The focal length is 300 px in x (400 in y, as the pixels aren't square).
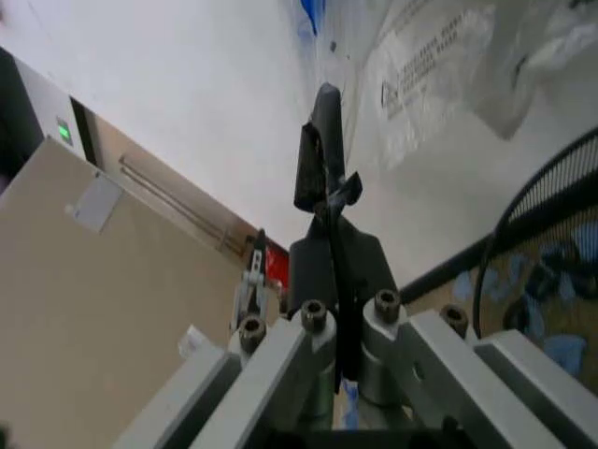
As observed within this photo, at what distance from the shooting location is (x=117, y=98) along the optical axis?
0.821m

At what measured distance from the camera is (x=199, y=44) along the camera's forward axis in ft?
2.057

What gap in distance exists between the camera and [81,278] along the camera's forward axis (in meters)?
1.925

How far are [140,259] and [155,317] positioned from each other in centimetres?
33.1

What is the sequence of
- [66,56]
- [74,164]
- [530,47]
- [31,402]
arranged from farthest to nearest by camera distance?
1. [74,164]
2. [31,402]
3. [66,56]
4. [530,47]

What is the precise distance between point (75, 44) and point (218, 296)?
5.342 feet

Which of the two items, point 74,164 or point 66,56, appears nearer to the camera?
point 66,56

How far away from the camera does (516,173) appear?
56.1 centimetres

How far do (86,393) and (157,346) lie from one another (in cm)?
40.8

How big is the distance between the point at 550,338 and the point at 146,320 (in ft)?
6.763

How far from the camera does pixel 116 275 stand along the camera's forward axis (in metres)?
2.005

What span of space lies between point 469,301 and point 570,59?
43.7 cm

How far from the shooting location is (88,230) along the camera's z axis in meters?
2.037

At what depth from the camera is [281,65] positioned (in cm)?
59.5

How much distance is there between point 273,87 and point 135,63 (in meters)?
0.356

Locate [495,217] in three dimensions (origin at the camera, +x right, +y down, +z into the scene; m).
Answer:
(0.421, -0.020, 0.636)

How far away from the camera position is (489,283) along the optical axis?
693 millimetres

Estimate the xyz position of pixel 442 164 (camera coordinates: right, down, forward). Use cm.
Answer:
(29.2, -9.9, 60.6)

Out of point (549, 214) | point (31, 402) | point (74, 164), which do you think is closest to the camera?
point (549, 214)

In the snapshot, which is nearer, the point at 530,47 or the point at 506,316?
the point at 530,47

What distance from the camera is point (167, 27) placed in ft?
2.053

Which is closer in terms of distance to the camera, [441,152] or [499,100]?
[499,100]

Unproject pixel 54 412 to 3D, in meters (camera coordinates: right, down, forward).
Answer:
(-1.339, 0.753, 1.659)
